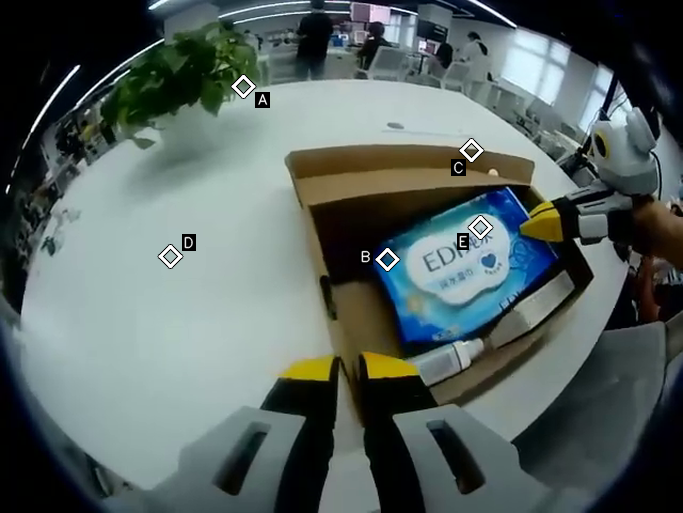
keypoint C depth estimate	321 mm
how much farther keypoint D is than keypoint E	44 mm
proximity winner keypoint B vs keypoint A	Keypoint B
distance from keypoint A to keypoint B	512 mm
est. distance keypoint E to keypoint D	366 mm
